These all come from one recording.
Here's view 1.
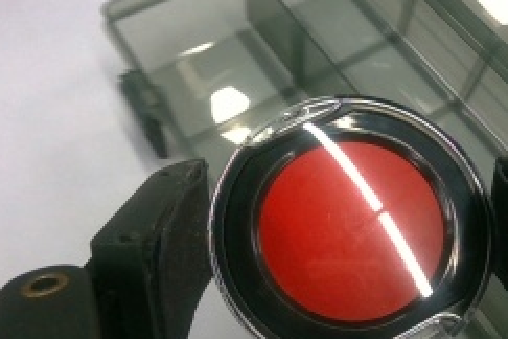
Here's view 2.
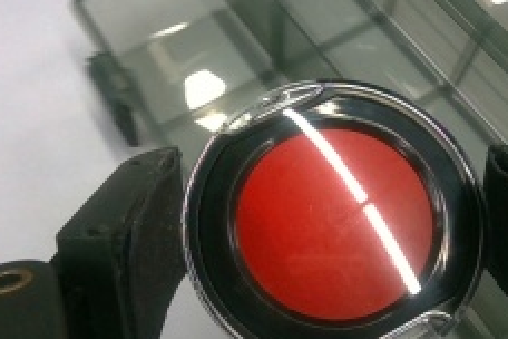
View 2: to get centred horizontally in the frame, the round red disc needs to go left.
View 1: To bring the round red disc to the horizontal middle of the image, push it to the left.
